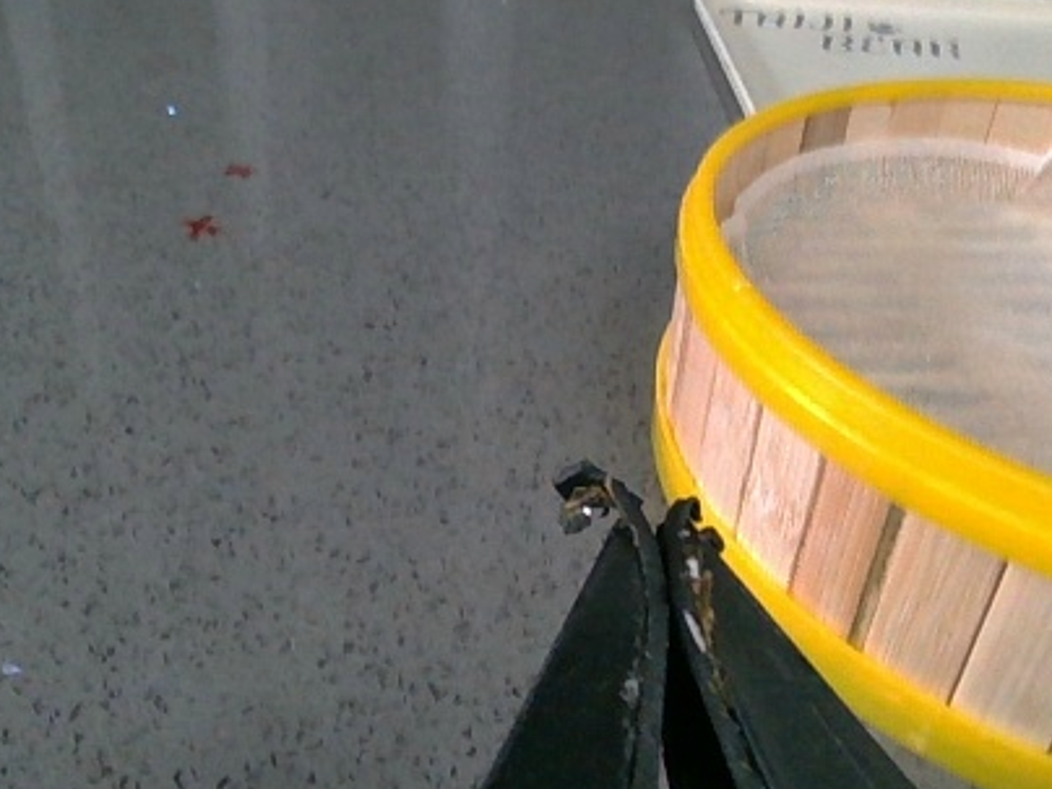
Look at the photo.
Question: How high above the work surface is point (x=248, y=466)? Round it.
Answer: 0 cm

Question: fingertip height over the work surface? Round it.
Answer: 10 cm

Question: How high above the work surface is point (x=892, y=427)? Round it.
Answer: 6 cm

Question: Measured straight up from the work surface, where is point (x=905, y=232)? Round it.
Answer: 3 cm

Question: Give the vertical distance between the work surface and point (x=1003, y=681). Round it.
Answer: 3 cm

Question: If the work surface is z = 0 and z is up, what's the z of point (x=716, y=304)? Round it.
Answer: 6 cm

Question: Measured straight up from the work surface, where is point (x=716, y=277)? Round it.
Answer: 7 cm

